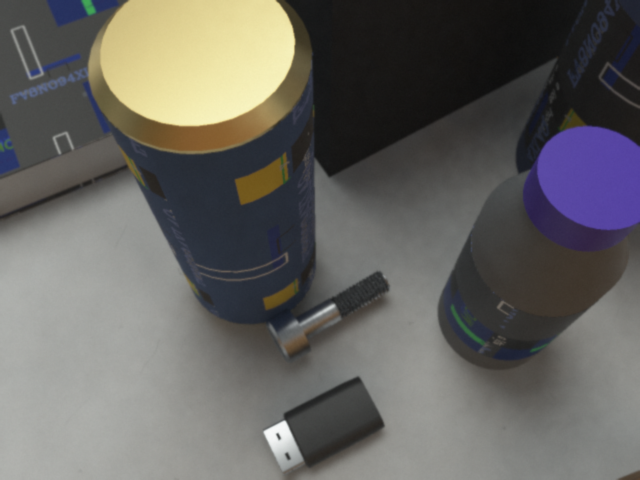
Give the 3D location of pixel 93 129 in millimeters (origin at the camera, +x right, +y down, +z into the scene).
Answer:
(-94, -46, 268)

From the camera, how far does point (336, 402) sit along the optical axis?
0.24 metres

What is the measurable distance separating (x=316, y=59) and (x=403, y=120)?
0.216ft

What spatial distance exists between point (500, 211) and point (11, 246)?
205 millimetres

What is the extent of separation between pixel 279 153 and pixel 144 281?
0.13 m

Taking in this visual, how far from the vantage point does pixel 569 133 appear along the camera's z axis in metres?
0.17

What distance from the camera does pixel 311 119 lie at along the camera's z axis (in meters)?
0.17

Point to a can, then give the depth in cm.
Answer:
(218, 142), 14.3 cm

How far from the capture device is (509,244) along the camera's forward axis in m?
0.18

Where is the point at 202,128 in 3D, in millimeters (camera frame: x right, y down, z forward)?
(-26, -24, 142)

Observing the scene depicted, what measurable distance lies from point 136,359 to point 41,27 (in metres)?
0.16

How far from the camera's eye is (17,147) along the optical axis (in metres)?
0.27

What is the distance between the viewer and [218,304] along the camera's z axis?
0.24 meters

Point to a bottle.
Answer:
[543,249]

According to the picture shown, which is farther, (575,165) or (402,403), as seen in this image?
(402,403)

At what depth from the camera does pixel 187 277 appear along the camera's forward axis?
0.23 metres

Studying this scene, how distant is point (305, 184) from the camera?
0.19m

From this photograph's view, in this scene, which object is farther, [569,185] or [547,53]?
[547,53]

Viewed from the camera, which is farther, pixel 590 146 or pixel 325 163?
pixel 325 163
